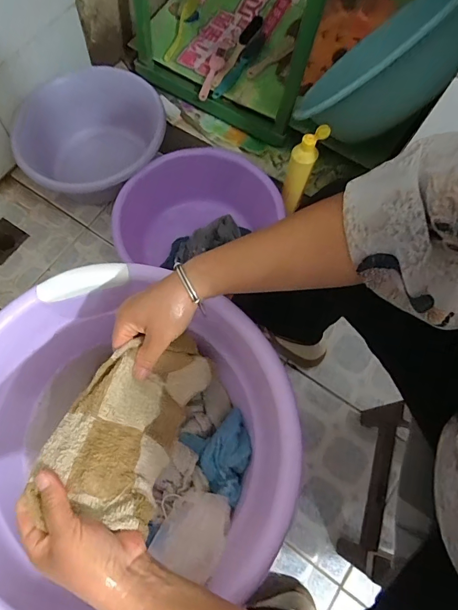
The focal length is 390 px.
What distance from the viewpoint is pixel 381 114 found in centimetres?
88.5

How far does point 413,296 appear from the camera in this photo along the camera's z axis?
36.6cm

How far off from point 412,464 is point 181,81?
105.8cm

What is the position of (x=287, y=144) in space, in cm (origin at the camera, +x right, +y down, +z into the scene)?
(13.6, -41.3, 105.8)

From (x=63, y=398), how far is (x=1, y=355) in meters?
0.148

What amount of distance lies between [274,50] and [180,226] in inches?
22.06

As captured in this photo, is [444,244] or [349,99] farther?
[349,99]

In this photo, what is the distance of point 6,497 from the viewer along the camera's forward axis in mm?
442

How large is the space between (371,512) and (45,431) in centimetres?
56.3

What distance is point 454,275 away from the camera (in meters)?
0.353

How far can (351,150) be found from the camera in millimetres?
984

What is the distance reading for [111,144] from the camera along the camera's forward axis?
1.033 m

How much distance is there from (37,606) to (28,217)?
2.890 ft

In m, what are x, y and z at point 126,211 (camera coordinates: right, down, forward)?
(-0.263, -0.230, 0.940)

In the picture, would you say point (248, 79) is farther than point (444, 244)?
Yes

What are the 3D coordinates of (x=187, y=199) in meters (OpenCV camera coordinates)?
(-0.115, -0.258, 0.959)

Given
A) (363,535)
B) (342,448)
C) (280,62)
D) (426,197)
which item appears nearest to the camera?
(426,197)

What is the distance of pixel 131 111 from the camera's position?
99.2cm

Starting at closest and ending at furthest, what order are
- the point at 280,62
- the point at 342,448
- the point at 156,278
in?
the point at 156,278
the point at 342,448
the point at 280,62

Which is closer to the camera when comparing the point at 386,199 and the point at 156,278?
the point at 386,199

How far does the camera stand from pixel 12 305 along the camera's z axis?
1.440 feet

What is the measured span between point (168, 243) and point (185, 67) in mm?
507

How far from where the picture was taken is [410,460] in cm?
56.5
